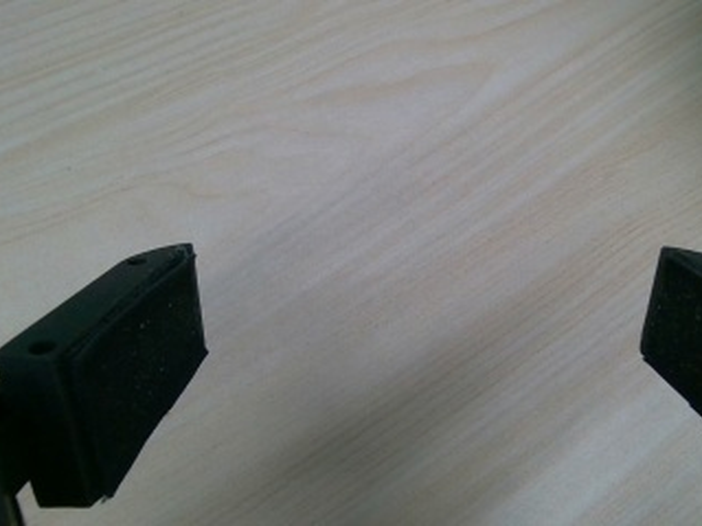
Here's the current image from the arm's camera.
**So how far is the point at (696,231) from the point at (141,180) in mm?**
Just about 184 mm.

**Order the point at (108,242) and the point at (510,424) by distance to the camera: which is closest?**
The point at (510,424).

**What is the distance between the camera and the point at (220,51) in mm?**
Roughly 177 mm.

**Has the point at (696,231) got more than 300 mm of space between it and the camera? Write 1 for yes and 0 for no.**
0

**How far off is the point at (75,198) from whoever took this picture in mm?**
Looks like 157 mm.

